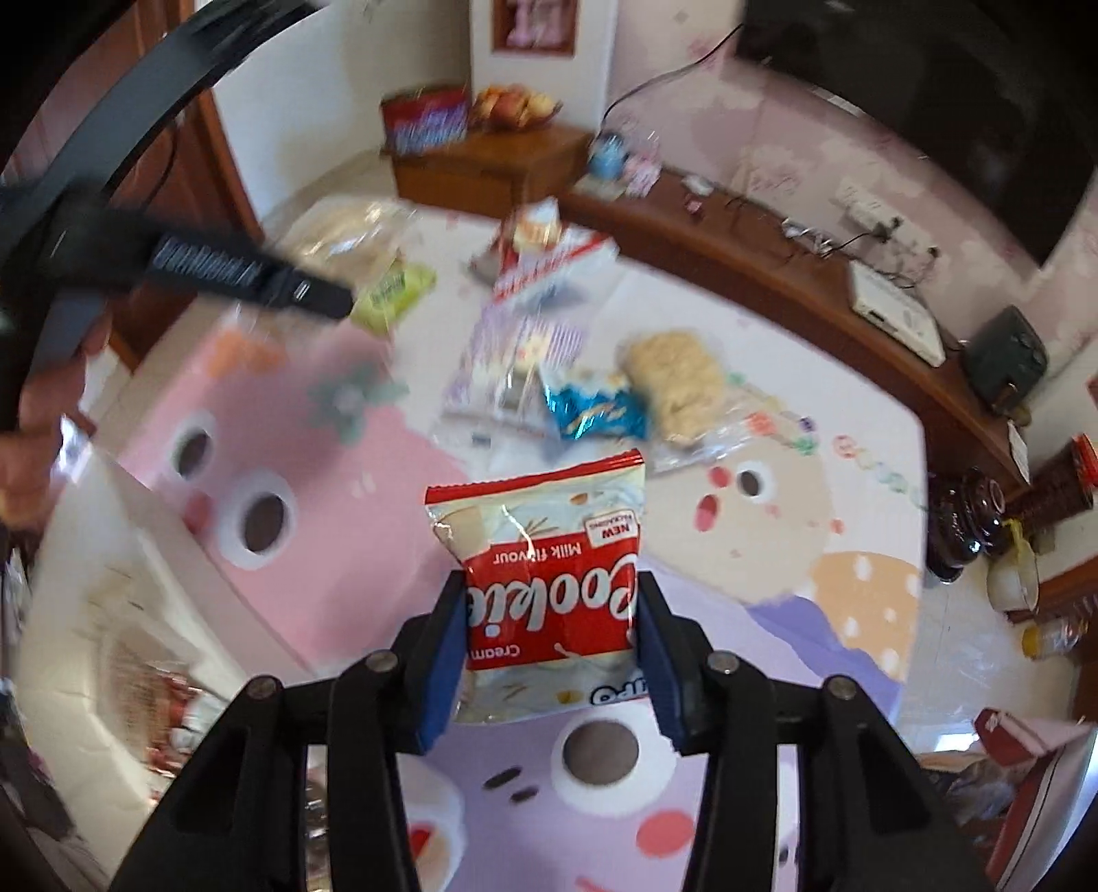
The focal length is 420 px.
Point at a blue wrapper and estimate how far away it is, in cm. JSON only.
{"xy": [585, 404], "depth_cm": 22.3}
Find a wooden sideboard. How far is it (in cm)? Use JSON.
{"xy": [733, 249], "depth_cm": 84.8}
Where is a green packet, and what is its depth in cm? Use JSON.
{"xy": [405, 283], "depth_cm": 29.6}
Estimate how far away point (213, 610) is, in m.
0.194
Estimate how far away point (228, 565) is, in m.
0.211
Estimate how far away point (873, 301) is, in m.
0.769
